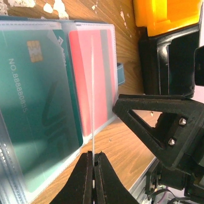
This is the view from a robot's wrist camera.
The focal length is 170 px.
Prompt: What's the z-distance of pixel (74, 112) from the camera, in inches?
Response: Maybe 4.7 in.

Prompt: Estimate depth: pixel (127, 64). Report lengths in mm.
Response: 233 mm or so.

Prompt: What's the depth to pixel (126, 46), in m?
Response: Depth: 0.227 m.

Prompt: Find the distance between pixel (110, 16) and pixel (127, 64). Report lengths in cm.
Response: I'd say 7.1 cm.

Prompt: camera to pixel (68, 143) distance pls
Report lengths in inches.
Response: 4.6 in or so.

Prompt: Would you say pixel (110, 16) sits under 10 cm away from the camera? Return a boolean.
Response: False

